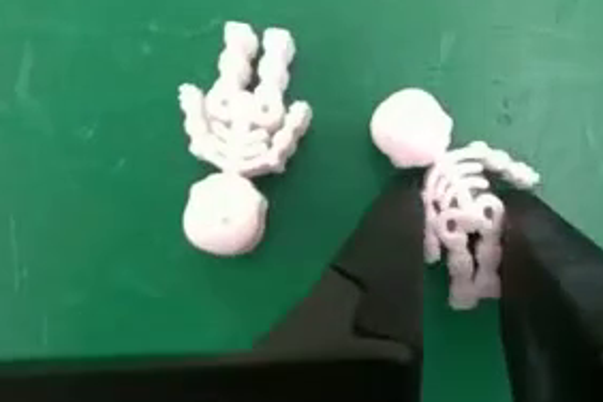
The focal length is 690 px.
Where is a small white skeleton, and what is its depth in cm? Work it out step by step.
Pixel: (244, 131)
Opposite edges: (244, 24), (248, 250)
Apparent size = √((248 − 244)² + (250 − 24)²) = 226 px
Actual size ≈ 3.6 cm
Distance = focal length × actual size / apparent size = 690 × 3.6 / 226 = 11.0 cm
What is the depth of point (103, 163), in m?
0.109
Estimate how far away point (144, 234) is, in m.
0.108
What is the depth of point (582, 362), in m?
0.064
